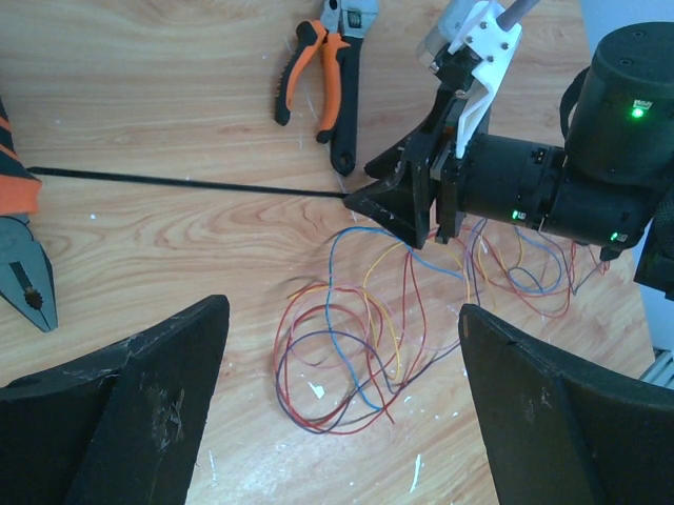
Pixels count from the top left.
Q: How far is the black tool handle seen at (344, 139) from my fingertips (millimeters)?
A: 245 mm
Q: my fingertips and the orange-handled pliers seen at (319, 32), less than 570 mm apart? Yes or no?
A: yes
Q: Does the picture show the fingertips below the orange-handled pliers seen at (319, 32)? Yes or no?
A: yes
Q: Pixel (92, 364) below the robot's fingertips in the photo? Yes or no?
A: yes
